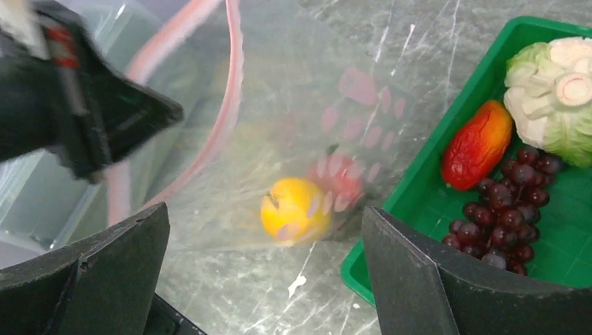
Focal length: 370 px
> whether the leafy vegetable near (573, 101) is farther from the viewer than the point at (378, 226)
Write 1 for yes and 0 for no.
1
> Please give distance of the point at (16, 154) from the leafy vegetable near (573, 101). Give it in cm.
45.2 cm
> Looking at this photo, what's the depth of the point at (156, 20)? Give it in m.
0.600 m
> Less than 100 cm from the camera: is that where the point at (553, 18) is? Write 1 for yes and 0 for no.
1
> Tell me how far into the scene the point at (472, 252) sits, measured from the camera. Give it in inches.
14.7 in
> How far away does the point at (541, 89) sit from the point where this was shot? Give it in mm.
381 mm
